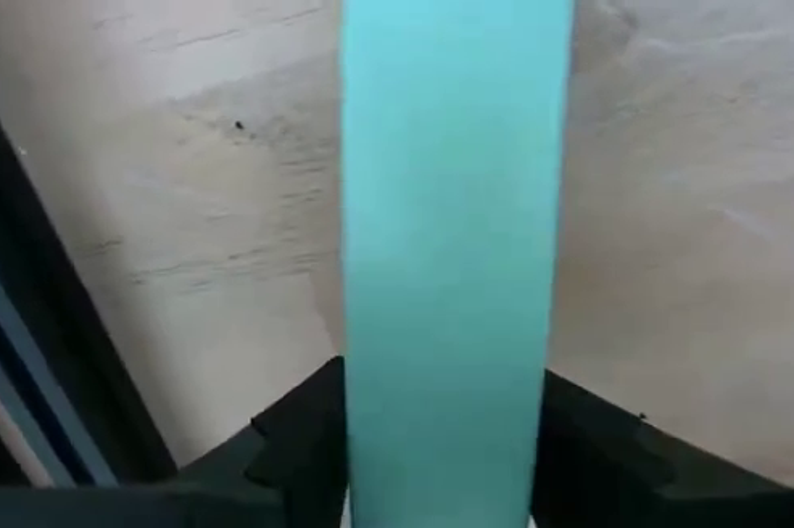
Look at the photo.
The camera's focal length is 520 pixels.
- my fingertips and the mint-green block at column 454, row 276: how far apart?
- About 3.5 centimetres from the mint-green block at column 454, row 276.
